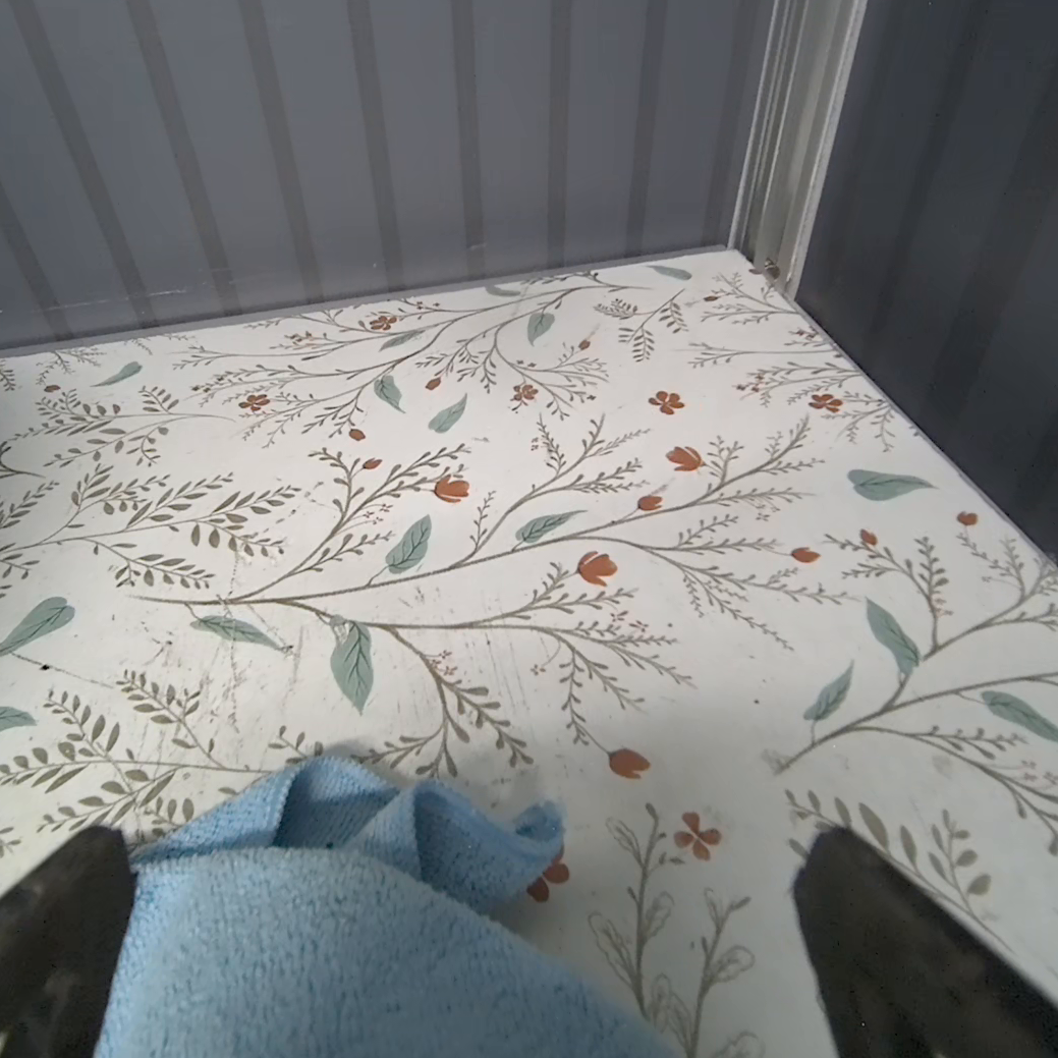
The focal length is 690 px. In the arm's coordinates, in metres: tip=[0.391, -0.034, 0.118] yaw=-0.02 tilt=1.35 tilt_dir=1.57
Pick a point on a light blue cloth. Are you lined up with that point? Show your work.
Light blue cloth: pixel (317, 968)
Spot straight below the gripper: (492, 1001)
Offset right in the image ≈ -0.033 m
Offset up in the image ≈ 0.003 m
Image right, in the arm's axes = (cos(yaw), sin(yaw)) = (cos(-0.02), sin(-0.02)) = (1.000, -0.020)
Image up, in the arm's axes = (-sin(yaw), cos(yaw)) = (0.020, 1.000)
Move = offset right × image right + offset up × image up = -0.033 × (1.000, -0.020) + 0.003 × (0.020, 1.000) = (-0.033, 0.004) m
Goal = tip + move = (0.391, -0.034) + (-0.033, 0.004) = (0.358, -0.030) m
Length of the move = √((-0.033)² + 0.004²) = 0.033 m
Lined up (within 0.02 m)? 0.033 ≥ 0.02, so no
